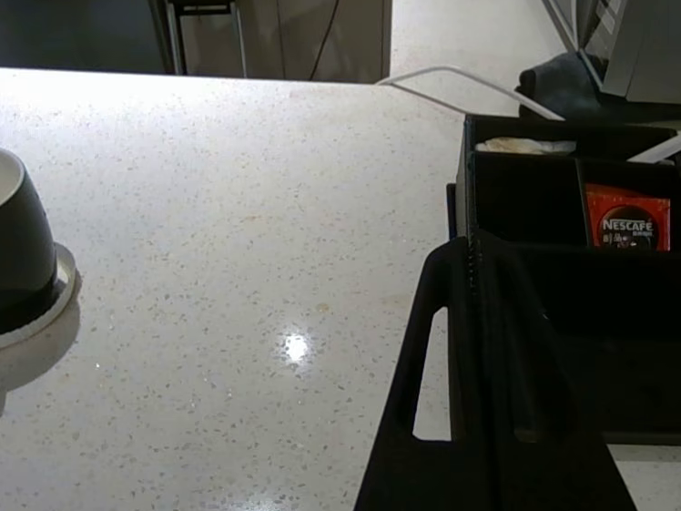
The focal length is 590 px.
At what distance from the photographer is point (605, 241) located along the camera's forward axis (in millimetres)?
386

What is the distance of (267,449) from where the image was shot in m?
0.337

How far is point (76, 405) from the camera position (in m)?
0.369

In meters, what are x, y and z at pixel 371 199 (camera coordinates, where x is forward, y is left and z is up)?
(0.502, -0.028, 0.047)

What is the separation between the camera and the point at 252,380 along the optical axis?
1.225 feet

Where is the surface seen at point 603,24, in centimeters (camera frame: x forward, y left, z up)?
(57.0, -26.6, 23.6)

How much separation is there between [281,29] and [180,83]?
4.005ft

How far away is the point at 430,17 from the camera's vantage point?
81.4cm

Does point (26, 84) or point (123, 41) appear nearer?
point (26, 84)

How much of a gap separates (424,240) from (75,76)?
456 mm

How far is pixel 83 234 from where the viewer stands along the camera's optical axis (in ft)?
1.597

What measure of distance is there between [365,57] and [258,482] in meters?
1.659

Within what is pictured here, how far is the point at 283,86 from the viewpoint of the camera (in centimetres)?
66.3

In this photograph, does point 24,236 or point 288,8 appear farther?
point 288,8

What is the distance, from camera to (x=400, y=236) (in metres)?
0.466

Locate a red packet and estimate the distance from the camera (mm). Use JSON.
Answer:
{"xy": [628, 217], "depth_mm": 390}

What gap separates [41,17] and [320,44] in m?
0.747

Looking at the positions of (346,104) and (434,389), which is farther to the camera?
(346,104)
